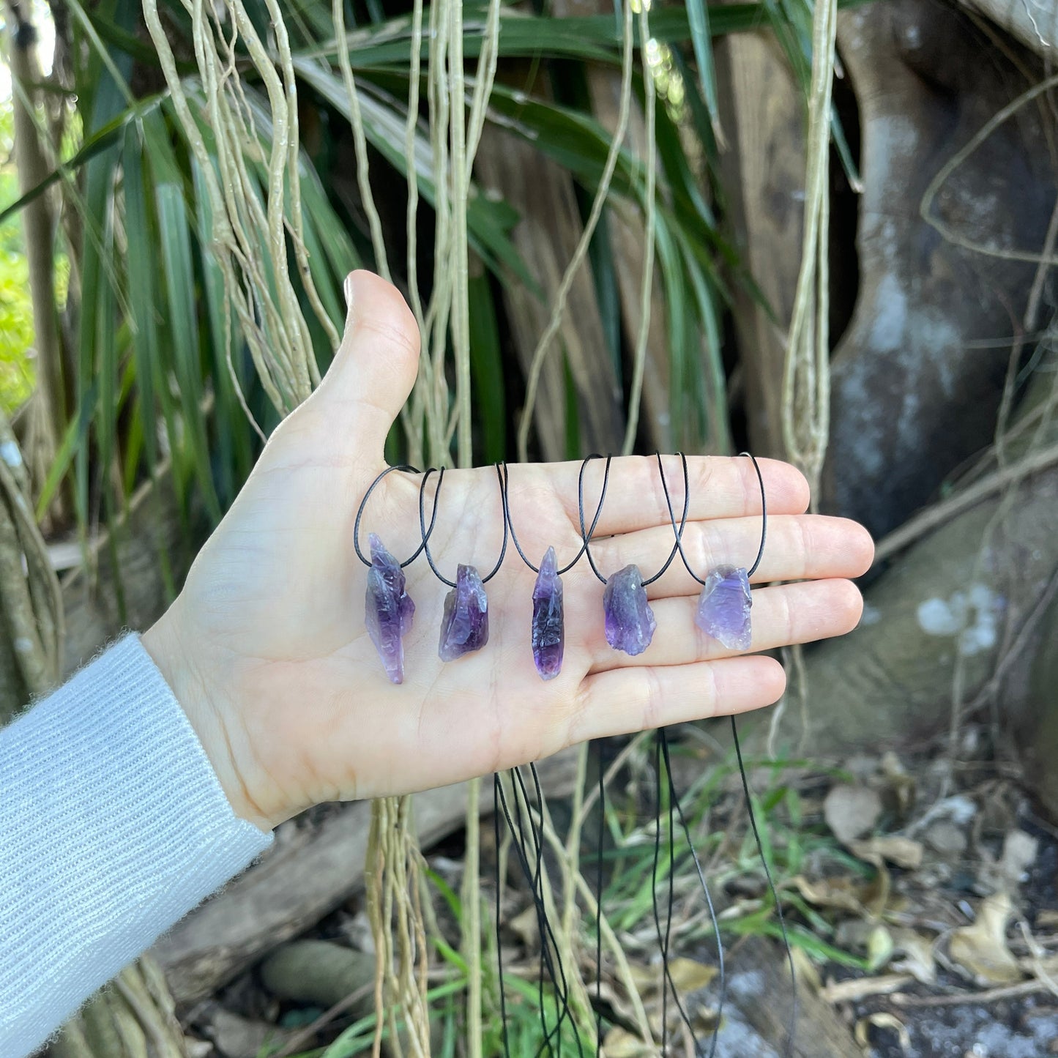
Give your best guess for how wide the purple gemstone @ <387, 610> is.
1.1 cm.
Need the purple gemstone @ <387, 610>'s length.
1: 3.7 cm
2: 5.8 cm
1
